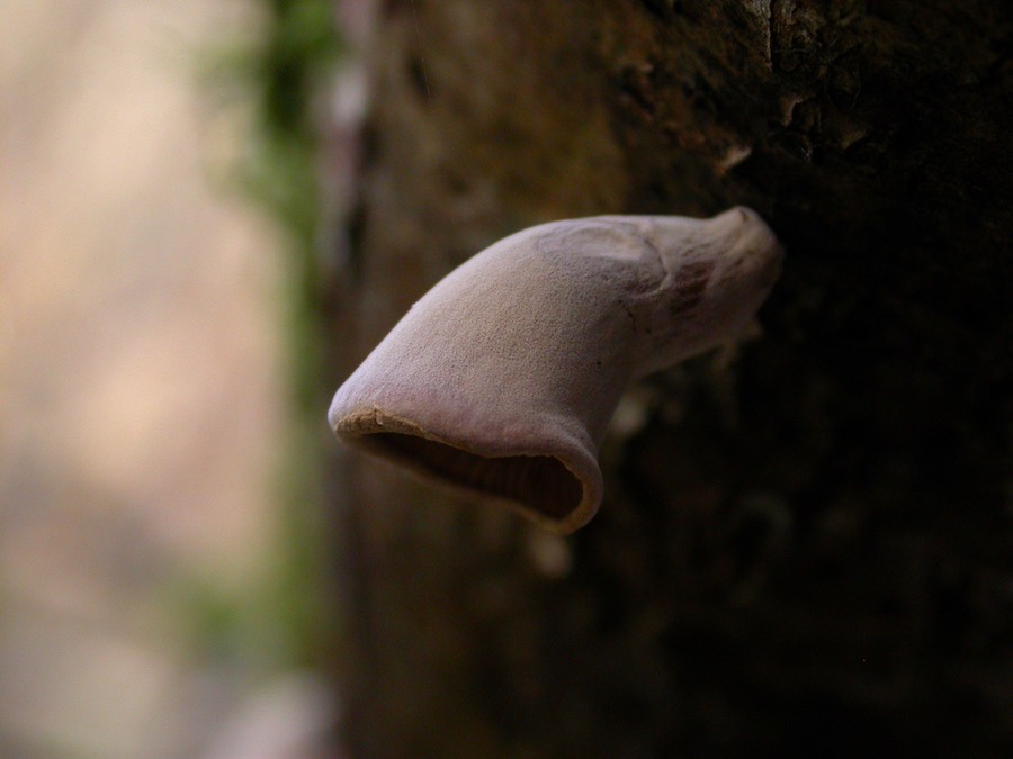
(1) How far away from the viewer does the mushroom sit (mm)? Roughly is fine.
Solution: 82 mm
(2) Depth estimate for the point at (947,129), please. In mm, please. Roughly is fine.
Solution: 83 mm
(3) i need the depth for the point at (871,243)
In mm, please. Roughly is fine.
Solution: 95 mm
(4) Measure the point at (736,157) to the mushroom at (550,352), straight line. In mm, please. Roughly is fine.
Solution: 24 mm
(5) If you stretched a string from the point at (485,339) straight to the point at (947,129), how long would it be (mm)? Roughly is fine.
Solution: 31 mm
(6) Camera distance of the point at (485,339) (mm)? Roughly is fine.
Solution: 82 mm
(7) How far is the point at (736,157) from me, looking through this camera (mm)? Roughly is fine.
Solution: 96 mm
